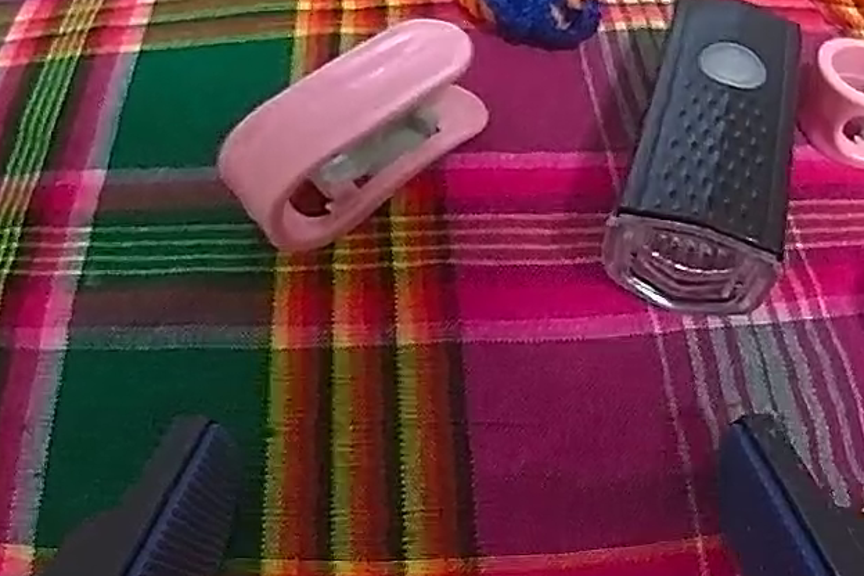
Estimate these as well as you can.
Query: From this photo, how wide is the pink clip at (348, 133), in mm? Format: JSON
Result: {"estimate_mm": 25}
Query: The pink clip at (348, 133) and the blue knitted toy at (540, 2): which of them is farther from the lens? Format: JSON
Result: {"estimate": "blue knitted toy"}
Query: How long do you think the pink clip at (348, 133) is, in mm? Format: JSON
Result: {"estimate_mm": 47}
